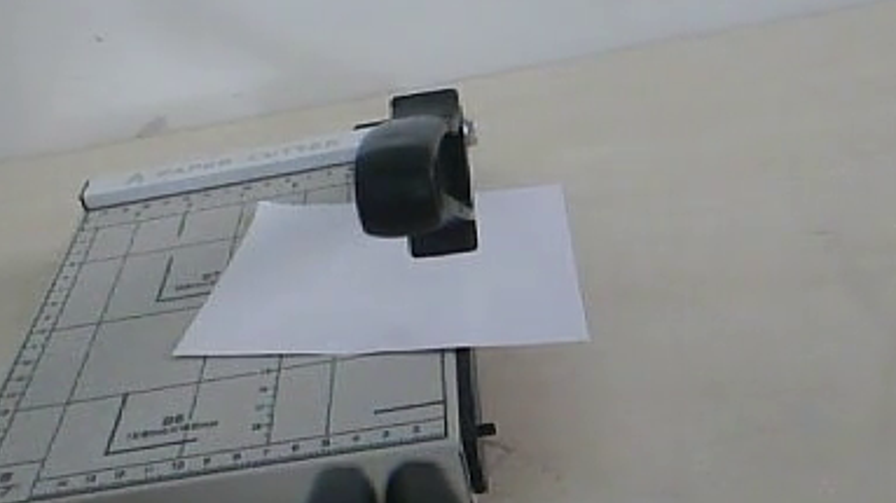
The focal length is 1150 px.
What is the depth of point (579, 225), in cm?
52.2
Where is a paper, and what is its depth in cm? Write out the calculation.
Pixel: (312, 286)
Edges: (216, 286), (573, 263)
Size in the image = √((573 - 216)² + (286 - 263)²) = 358 px
Physical size ≈ 14.5 cm
Distance from the camera = focal length · physical size / size in the image = 1150 · 14.5 / 358 = 46.6 cm
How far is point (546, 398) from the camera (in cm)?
42.8
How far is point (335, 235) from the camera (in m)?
0.49
